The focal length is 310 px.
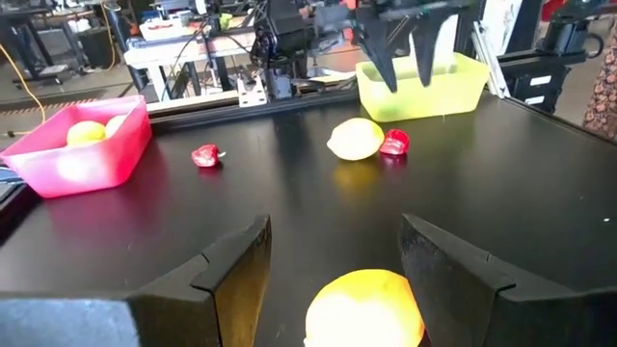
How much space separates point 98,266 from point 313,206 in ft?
0.702

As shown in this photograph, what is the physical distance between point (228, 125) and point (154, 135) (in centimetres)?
12.8

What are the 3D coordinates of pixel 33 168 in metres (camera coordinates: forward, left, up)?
(0.367, 0.330, 0.009)

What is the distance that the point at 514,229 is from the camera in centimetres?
27.9

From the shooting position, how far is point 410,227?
0.097 metres

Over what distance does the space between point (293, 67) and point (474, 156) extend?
1.119 ft

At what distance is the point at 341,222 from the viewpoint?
1.021ft

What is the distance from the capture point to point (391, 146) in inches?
15.72

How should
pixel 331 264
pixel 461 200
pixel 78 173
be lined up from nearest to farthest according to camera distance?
pixel 331 264 → pixel 461 200 → pixel 78 173

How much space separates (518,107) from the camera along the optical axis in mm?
495

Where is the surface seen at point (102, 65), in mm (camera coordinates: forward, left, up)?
(4518, 3037, 1624)

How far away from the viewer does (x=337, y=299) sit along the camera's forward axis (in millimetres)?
179

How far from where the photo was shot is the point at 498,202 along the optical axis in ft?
1.020

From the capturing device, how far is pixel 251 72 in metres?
0.683

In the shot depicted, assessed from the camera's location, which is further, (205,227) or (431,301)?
(205,227)

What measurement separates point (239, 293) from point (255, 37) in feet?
1.768

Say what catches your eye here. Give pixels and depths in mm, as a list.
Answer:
- yellow lemon [366,308]: 171 mm

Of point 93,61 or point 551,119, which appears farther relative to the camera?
point 93,61
